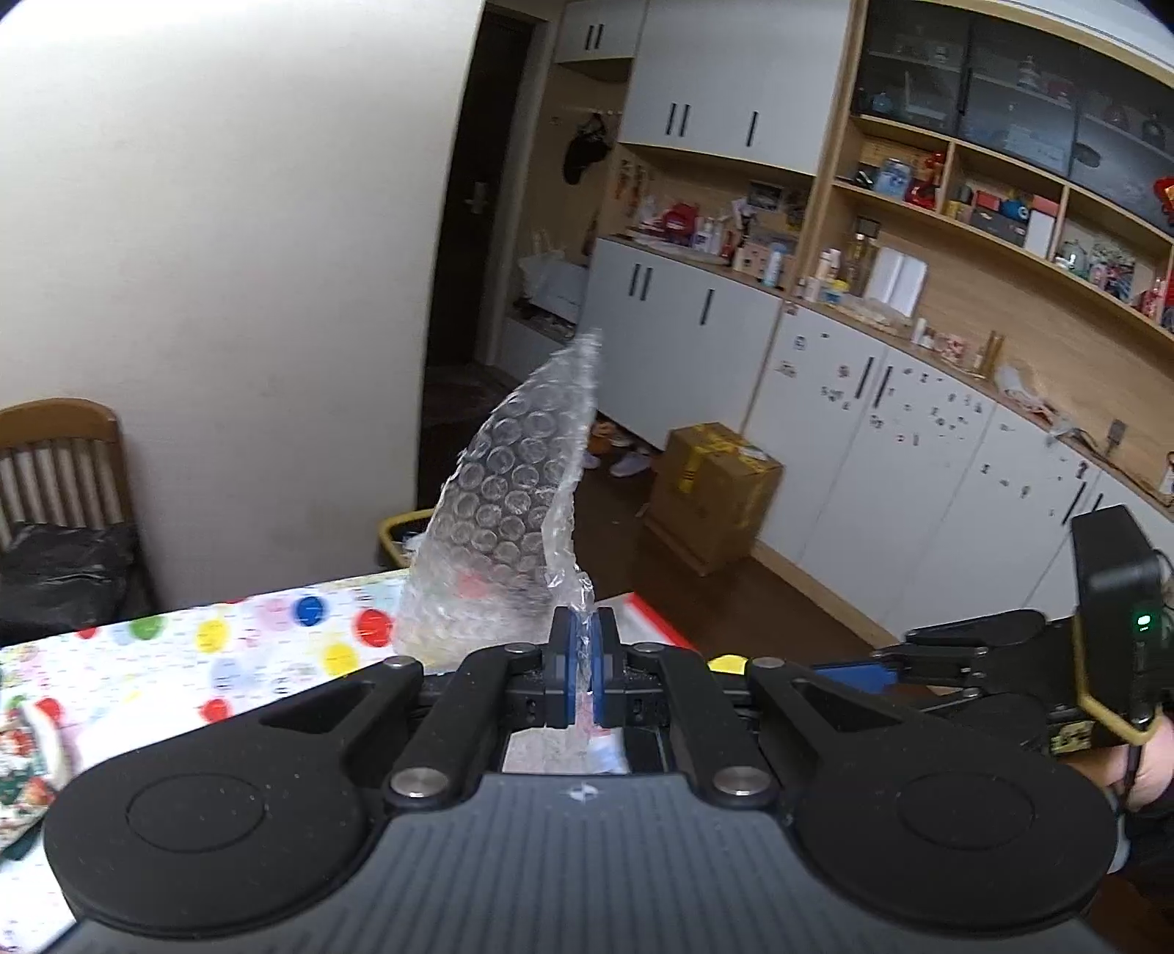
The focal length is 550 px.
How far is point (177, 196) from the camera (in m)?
0.70
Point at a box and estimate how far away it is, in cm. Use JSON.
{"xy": [715, 485], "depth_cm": 184.0}
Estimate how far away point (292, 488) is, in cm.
119.8
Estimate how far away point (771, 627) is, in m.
1.79
